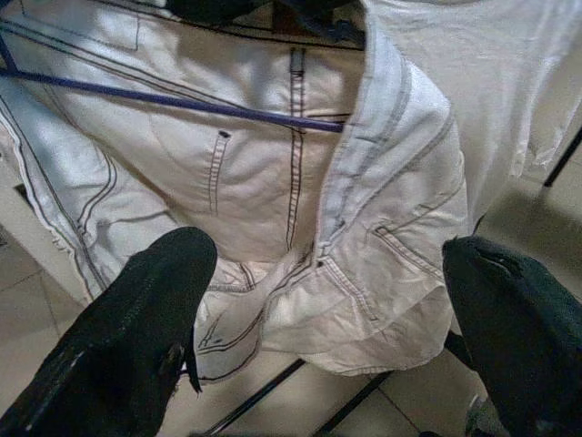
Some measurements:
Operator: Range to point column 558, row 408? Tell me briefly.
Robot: Relative to the camera, point column 558, row 408 sits at a depth of 6.3 cm.
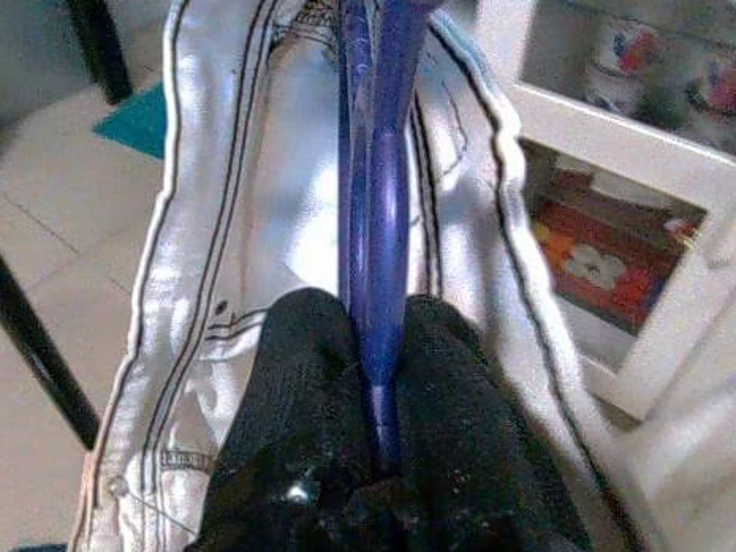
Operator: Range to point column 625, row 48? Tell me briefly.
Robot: Relative to the camera, point column 625, row 48 sits at a depth of 67.9 cm.
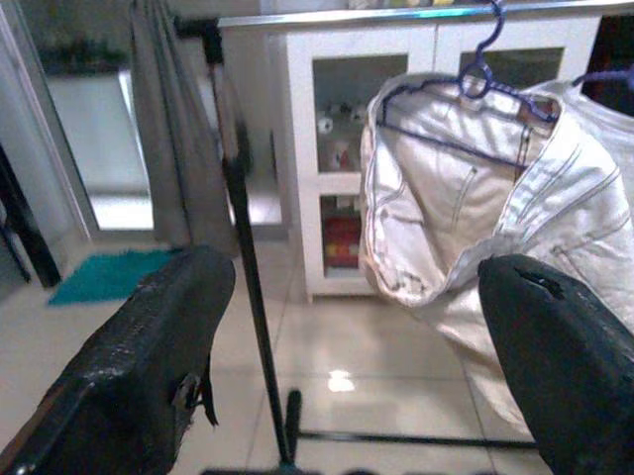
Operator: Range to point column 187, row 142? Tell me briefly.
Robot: Relative to the camera, point column 187, row 142 sits at a depth of 126.9 cm.
